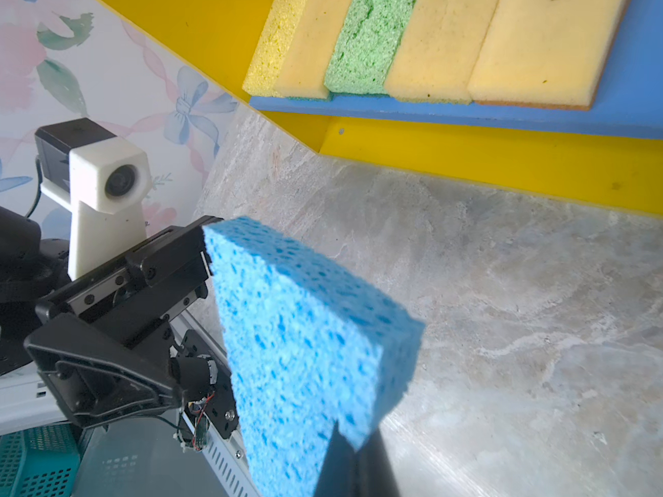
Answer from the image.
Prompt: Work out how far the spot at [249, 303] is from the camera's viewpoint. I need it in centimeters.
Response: 10.6 cm

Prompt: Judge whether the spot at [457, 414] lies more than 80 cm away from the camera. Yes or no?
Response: No

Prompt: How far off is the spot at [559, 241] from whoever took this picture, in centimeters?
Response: 30.4 cm

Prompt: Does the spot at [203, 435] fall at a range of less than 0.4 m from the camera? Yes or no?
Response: No

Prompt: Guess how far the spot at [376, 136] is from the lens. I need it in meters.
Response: 0.456 m

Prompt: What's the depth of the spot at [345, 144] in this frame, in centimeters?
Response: 49.0 cm

